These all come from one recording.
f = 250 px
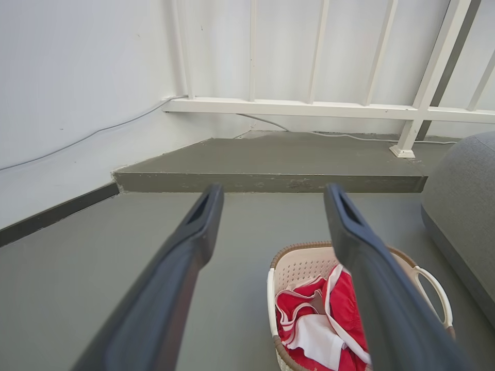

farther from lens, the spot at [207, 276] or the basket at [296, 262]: The spot at [207, 276]
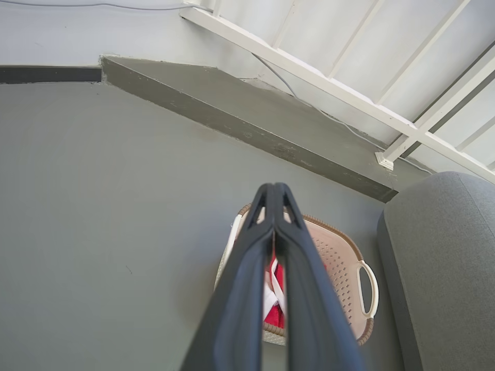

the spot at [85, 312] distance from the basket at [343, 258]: 48.5 centimetres
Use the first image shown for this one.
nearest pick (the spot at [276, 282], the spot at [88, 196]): The spot at [276, 282]
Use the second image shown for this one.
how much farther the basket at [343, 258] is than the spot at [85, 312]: 13.1 centimetres
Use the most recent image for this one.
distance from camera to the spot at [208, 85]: 81.4 centimetres
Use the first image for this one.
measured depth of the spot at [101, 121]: 69.6 centimetres
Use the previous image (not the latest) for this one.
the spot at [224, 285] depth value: 58.3 centimetres
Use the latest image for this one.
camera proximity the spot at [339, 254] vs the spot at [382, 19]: The spot at [339, 254]
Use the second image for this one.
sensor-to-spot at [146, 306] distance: 44.7 centimetres
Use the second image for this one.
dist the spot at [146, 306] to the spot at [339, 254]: 39.5 centimetres
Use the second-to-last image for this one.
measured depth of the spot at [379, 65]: 73.5 centimetres
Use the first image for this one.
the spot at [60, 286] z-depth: 58.1 centimetres
